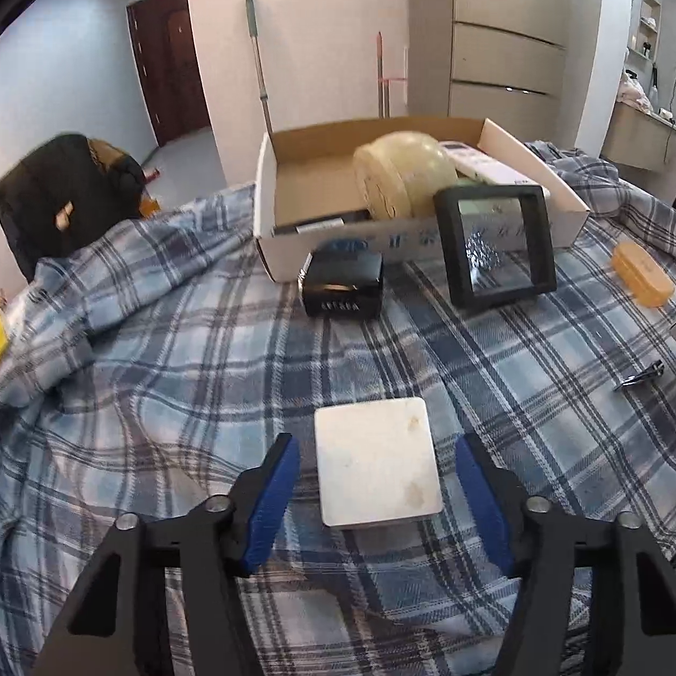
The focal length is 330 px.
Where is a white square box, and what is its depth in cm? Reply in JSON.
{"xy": [373, 447], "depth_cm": 12.2}
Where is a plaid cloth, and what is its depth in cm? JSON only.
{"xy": [156, 365], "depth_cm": 16.7}
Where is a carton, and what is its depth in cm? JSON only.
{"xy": [304, 172], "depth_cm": 27.7}
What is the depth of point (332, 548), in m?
0.110
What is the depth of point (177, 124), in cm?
263.2
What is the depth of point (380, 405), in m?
0.132
